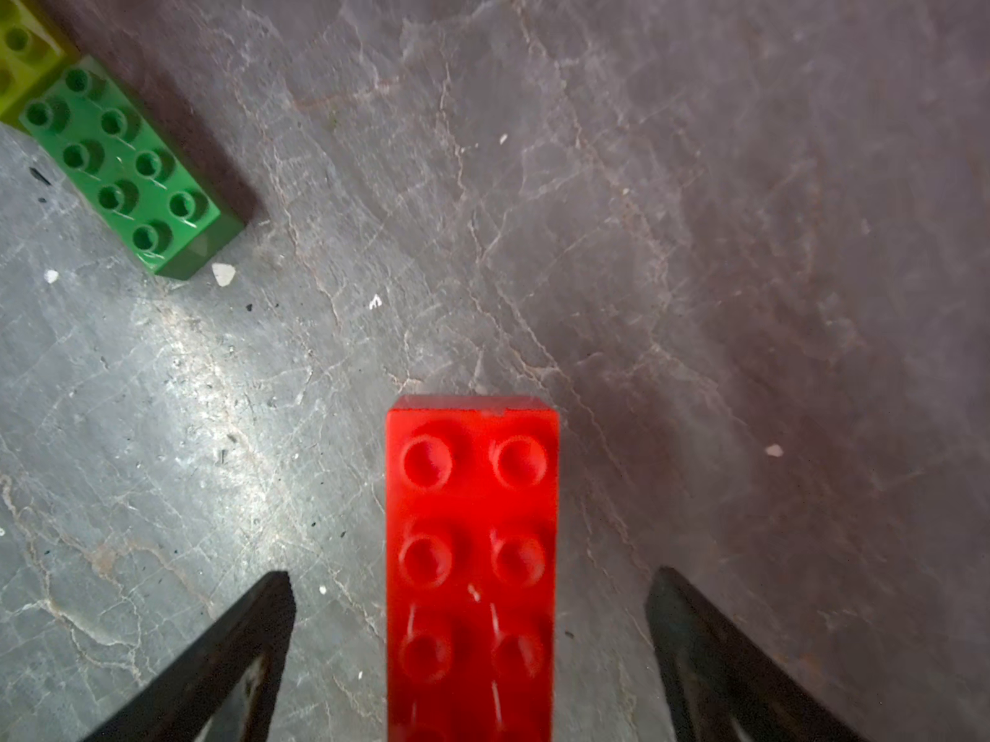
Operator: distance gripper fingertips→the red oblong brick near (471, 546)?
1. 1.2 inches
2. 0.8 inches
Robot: 1
